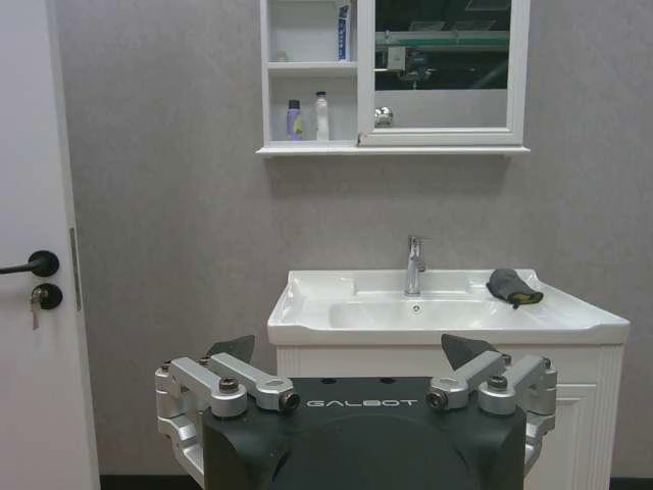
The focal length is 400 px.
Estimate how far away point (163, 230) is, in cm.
126.1
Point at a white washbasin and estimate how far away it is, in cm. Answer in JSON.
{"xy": [449, 320], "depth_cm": 113.1}
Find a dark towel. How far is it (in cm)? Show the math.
Pixel: (512, 287)
Edge pixels: (491, 273), (528, 304)
Apparent size = sqrt((528 - 491)^2 + (304 - 273)^2) = 48 px
Physical size ≈ 13.8 cm
Distance = focal length * physical size / apparent size = 400 * 13.8 / 48 = 115.0 cm
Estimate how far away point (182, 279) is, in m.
1.28
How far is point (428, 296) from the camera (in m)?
1.22
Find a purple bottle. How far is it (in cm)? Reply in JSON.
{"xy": [294, 121], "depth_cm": 113.9}
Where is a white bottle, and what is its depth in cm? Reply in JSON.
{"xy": [321, 114], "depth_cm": 114.8}
